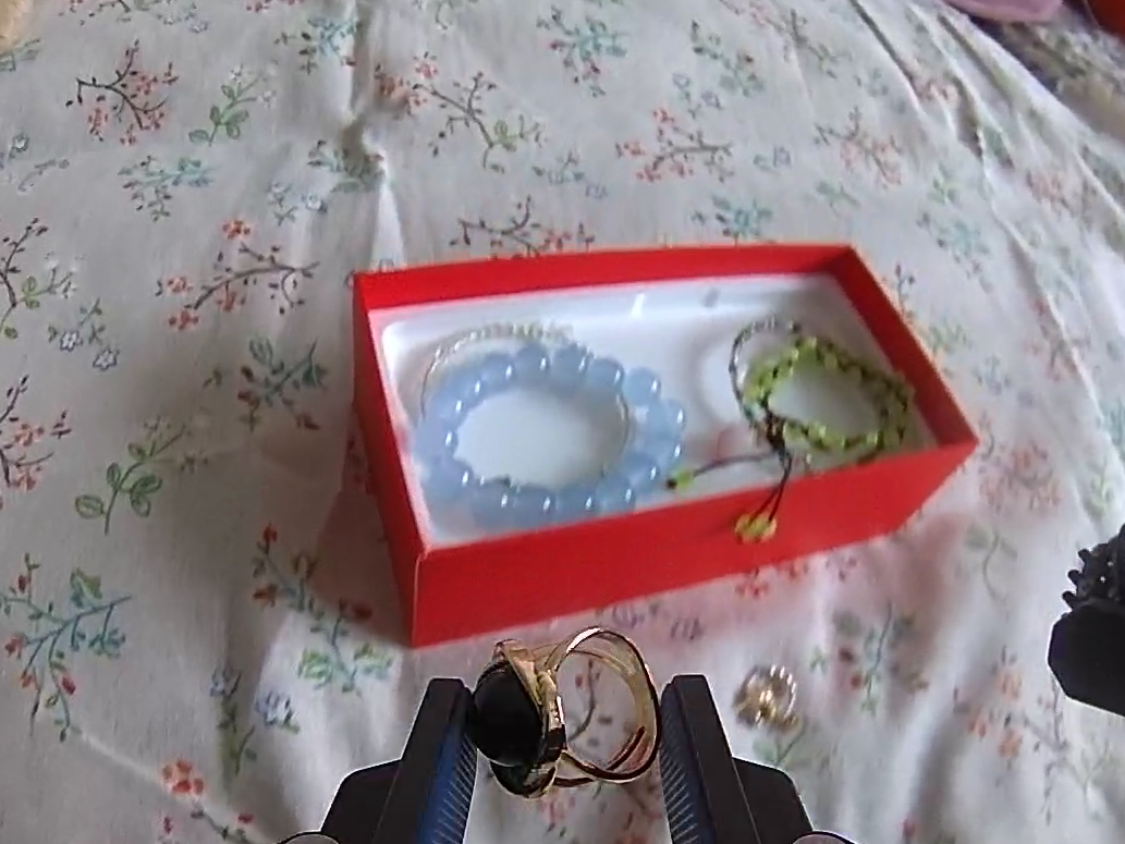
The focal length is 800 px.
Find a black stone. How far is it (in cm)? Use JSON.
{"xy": [505, 725], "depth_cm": 10.9}
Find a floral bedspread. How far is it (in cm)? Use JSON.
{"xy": [51, 602], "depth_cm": 19.4}
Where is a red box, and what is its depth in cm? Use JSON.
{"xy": [523, 577], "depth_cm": 20.0}
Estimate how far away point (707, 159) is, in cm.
36.2
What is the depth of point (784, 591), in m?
0.254
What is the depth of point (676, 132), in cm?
36.1
